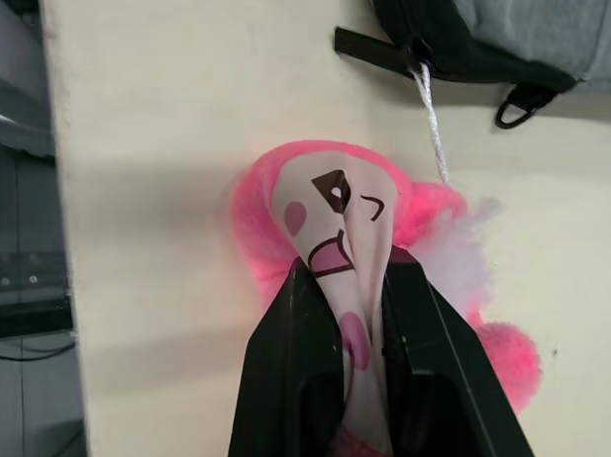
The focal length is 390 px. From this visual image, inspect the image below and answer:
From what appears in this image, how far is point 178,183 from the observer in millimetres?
118

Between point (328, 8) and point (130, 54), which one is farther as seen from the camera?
point (328, 8)

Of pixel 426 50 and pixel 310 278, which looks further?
pixel 426 50

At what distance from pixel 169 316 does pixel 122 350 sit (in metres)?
0.016

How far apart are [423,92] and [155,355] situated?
12.3 centimetres

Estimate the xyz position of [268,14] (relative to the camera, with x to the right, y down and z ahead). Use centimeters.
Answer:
(-1.2, -7.0, 12.6)

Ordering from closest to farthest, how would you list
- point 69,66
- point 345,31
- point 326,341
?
1. point 326,341
2. point 69,66
3. point 345,31

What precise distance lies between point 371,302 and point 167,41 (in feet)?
0.319

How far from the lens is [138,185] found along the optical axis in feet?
0.373

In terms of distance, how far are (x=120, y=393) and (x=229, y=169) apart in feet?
0.246

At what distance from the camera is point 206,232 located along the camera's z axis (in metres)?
0.121

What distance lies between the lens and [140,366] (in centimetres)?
11.8

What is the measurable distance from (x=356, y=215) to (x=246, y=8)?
87 mm

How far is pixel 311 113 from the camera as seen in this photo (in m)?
0.135

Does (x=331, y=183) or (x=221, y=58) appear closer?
(x=331, y=183)

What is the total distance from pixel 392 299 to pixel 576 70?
0.119 meters

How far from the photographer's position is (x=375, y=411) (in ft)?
0.206

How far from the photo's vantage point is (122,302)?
0.377 feet

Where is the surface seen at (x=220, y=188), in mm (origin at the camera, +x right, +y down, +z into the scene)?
(-26, -12, 122)

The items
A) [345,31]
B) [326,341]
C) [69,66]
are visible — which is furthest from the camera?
[345,31]

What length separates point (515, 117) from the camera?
16.7cm

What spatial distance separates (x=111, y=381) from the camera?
4.55 inches

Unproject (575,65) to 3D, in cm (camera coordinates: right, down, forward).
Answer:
(9.1, -5.5, 12.9)
